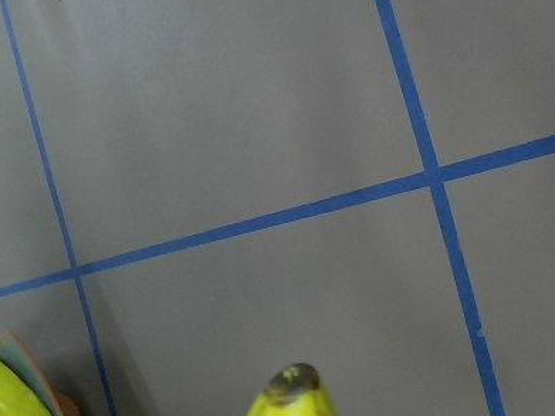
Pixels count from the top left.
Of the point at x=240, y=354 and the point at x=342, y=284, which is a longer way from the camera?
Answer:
point at x=240, y=354
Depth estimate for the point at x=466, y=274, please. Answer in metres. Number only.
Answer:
0.415
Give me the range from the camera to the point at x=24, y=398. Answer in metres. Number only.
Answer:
0.647
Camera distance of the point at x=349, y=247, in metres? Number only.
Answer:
0.465
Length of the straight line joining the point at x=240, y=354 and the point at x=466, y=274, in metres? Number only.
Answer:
0.214
